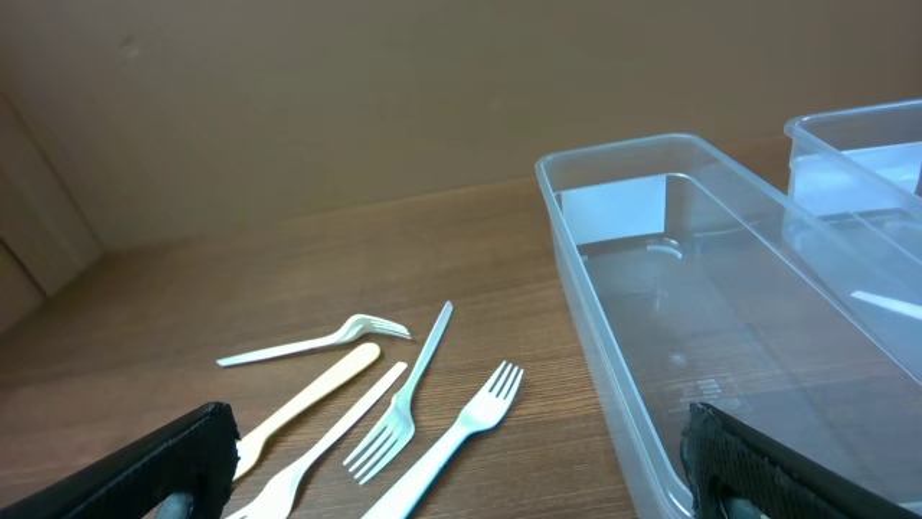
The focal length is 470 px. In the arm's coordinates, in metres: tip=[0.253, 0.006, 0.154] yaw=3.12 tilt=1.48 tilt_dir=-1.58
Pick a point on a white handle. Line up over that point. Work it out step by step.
White handle: pixel (363, 355)
Going straight down, the gripper lands: below the image
Offset right in the image: about -0.107 m
Offset up in the image: about 0.212 m
Image right, in the arm's axes = (cos(yaw), sin(yaw)) = (cos(3.12), sin(3.12)) = (-1.000, 0.022)
Image up, in the arm's axes = (-sin(yaw), cos(yaw)) = (-0.022, -1.000)
Move = offset right * image right + offset up * image up = -0.107 * (-1.000, 0.022) + 0.212 * (-0.022, -1.000) = (0.102, -0.214) m
Target = tip + move = (0.253, 0.006) + (0.102, -0.214) = (0.355, -0.208) m
Distance to move = sqrt(0.102^2 + (-0.214)^2) = 0.237 m
Lined up before moving (within 0.02 m)? 0.237 >= 0.02, so no
